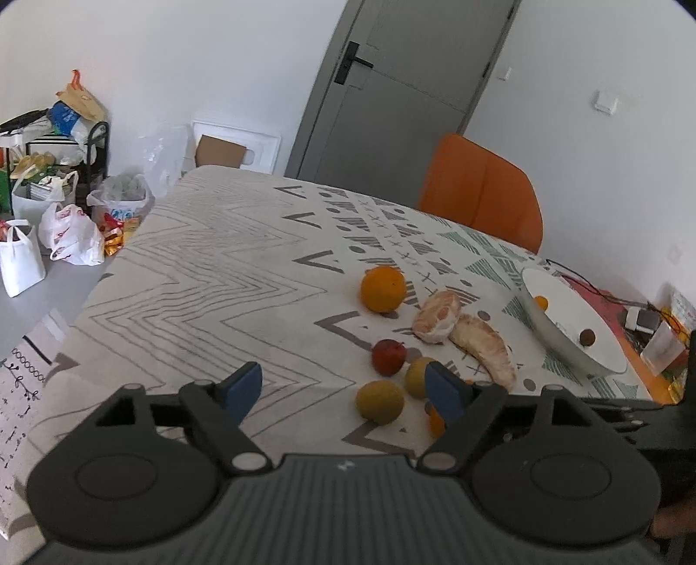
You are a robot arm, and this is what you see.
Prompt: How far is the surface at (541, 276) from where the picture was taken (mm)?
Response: Roughly 420 millimeters from the viewpoint.

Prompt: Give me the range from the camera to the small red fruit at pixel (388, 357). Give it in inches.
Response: About 8.3 inches from the camera.

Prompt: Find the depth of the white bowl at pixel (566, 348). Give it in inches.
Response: 11.6 inches.

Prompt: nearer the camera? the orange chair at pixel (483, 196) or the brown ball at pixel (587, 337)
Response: The brown ball.

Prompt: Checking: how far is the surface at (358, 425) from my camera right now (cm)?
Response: 17.6 centimeters from the camera.

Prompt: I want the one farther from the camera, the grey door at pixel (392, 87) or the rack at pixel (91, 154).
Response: It's the grey door.

